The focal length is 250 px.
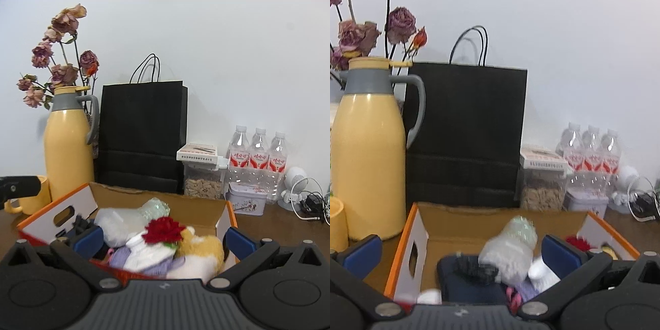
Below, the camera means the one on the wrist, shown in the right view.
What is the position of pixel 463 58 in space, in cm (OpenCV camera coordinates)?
(-7.3, -27.0, 58.9)

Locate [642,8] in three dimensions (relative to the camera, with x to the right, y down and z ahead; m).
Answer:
(0.508, -0.515, 0.604)

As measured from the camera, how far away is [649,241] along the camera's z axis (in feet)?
1.64

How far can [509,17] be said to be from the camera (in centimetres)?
57.5

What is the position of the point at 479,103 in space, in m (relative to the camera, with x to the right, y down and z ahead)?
(-0.032, -0.129, 0.515)

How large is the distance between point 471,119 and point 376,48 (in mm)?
321

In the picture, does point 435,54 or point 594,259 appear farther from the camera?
point 435,54

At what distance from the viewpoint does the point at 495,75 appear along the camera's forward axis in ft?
1.65

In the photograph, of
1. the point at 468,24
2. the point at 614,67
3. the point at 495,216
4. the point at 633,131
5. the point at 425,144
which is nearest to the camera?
the point at 495,216

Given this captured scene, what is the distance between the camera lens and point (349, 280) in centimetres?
6.5

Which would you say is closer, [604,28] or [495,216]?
[495,216]

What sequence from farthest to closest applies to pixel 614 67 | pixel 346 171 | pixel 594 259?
pixel 614 67 → pixel 346 171 → pixel 594 259

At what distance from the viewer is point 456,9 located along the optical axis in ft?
1.81

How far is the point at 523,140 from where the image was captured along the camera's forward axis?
26.00 inches

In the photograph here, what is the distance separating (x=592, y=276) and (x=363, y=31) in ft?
1.56

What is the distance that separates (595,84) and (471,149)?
1.343 feet

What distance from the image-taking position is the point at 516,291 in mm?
291

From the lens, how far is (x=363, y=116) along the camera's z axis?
1.152 feet

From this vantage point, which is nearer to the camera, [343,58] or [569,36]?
[343,58]

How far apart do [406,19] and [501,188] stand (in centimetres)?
40.2

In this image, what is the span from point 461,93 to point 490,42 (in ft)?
0.63

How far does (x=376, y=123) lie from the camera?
1.190 feet

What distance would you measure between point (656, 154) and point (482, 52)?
2.128 ft
